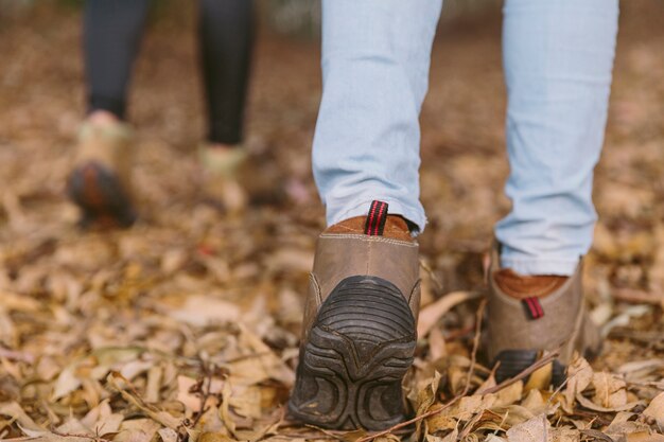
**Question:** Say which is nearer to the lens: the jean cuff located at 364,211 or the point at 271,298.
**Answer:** The jean cuff located at 364,211.

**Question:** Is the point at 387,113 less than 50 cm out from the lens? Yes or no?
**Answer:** No.

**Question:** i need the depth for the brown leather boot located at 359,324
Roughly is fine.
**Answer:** 78 cm.

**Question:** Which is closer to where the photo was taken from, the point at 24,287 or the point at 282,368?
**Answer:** The point at 282,368.

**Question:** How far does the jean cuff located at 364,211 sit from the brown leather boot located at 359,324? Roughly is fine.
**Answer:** 10 cm.

